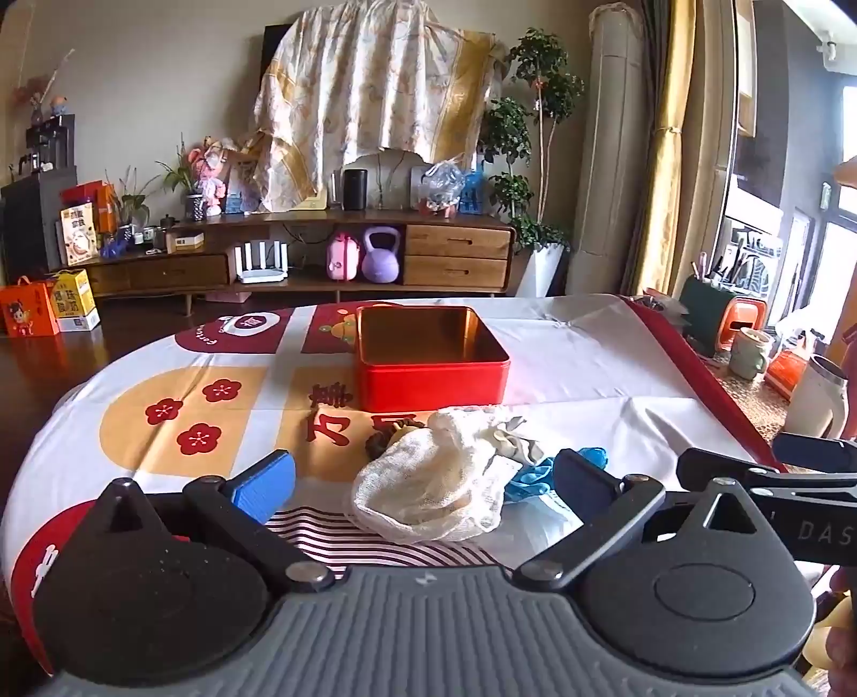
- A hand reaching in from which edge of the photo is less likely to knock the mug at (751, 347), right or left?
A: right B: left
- B: left
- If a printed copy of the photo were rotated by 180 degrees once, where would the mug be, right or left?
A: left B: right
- A: left
